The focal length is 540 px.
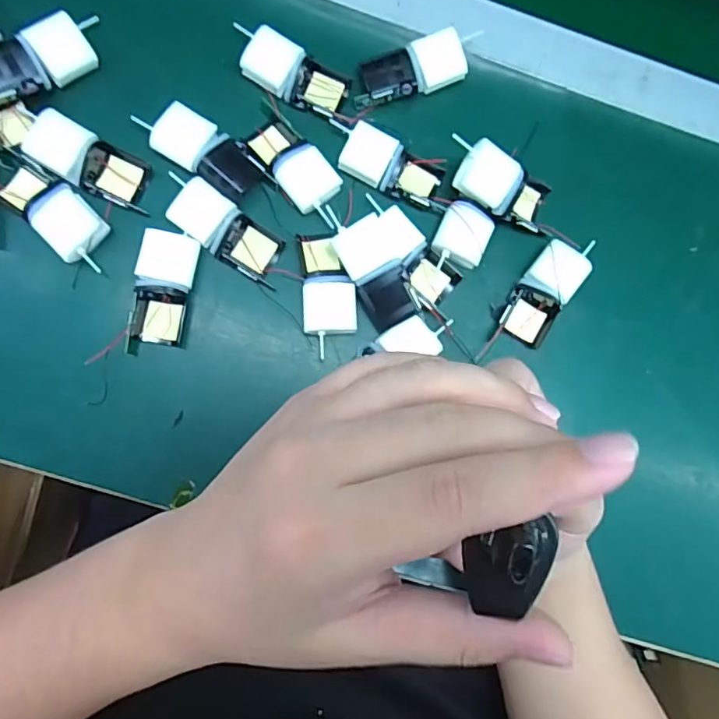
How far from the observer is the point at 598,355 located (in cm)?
40.5

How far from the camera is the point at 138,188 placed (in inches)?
15.29

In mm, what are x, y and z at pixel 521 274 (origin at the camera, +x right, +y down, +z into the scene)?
(124, -65, 411)

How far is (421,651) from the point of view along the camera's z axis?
162mm

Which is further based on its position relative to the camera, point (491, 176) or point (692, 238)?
point (692, 238)

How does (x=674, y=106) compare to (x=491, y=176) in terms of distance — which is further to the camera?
(x=674, y=106)

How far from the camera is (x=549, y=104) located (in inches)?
16.74

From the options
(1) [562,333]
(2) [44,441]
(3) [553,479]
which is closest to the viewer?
(3) [553,479]

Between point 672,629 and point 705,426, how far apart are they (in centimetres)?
15.4

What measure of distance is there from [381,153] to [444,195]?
0.191 ft

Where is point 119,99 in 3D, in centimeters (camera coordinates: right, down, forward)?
(-17.2, -18.7, 38.6)

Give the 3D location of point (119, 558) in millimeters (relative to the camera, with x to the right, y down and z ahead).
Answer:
(-91, 75, 204)

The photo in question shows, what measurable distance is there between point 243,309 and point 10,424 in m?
0.172

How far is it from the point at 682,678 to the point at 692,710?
0.140 ft

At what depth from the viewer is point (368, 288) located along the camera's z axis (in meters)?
0.378

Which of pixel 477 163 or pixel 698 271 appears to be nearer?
pixel 477 163

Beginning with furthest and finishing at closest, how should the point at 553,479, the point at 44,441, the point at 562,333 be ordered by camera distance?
the point at 562,333 → the point at 44,441 → the point at 553,479

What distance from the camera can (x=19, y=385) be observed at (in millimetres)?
366

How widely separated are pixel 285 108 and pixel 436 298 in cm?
17.8

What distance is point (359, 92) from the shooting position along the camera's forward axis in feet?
1.339

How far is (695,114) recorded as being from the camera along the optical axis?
1.409 feet

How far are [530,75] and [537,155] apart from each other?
6.5 cm

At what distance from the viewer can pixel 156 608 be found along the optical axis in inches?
7.41
